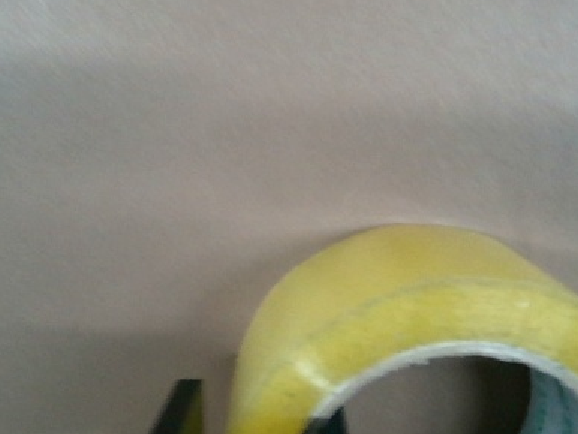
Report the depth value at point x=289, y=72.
around 15.8 cm

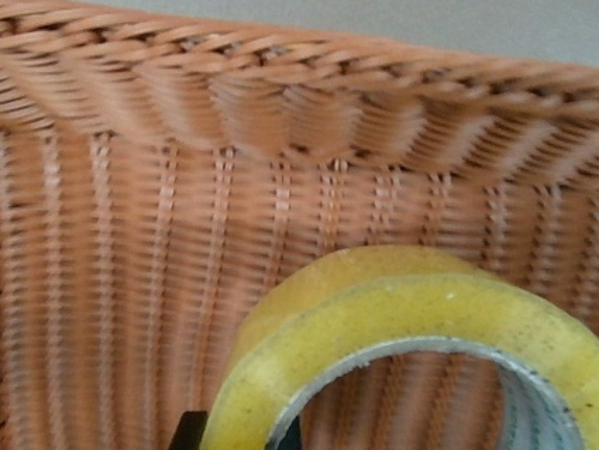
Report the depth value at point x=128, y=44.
around 15.8 cm

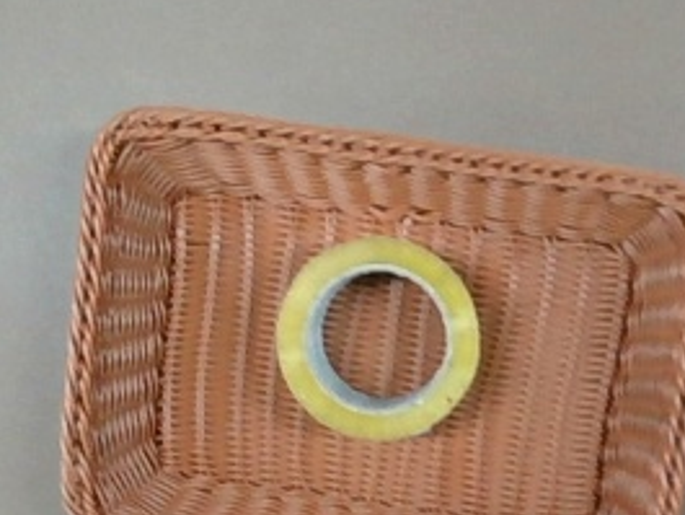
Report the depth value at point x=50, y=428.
around 63.4 cm

